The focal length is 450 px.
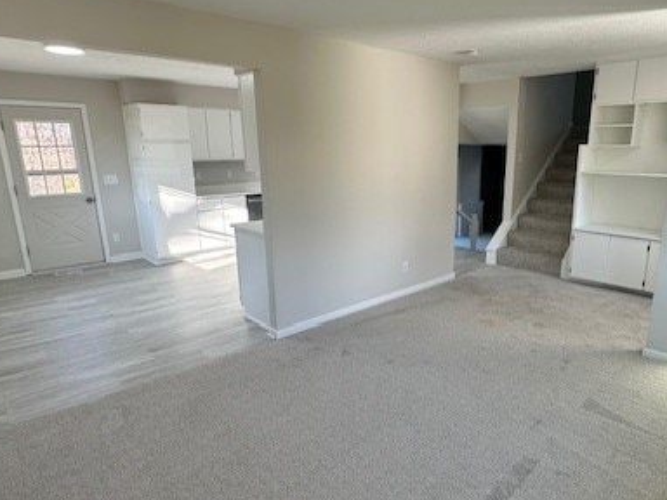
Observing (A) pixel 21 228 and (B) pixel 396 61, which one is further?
(A) pixel 21 228

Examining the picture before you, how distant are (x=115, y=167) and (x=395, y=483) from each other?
580 cm

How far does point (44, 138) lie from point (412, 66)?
457 cm

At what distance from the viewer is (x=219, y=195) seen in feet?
22.9

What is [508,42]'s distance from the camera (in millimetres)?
3638

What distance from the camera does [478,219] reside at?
7.53 metres

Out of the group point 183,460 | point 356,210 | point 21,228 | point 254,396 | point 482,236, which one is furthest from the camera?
point 482,236

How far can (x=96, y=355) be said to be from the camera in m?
3.74

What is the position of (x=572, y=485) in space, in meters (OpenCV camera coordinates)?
(1.12, 1.10, 1.97)

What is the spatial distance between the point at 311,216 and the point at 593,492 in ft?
9.12

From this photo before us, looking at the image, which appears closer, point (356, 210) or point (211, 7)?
point (211, 7)

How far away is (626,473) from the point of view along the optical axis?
2012 millimetres

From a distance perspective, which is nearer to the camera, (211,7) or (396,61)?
(211,7)

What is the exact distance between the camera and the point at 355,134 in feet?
13.3

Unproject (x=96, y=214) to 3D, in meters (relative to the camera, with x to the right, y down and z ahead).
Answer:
(-3.06, -0.47, 6.45)

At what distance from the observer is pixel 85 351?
3.82 metres

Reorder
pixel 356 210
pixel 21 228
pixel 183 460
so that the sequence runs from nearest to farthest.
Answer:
pixel 183 460
pixel 356 210
pixel 21 228

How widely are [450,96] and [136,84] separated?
3.96 meters

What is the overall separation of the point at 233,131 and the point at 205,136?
0.44 metres

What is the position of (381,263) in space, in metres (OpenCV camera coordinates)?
(0.51, 0.13, 4.55)

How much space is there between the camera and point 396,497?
6.63ft

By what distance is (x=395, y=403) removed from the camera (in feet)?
9.08

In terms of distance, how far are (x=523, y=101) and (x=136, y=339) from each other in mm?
5163
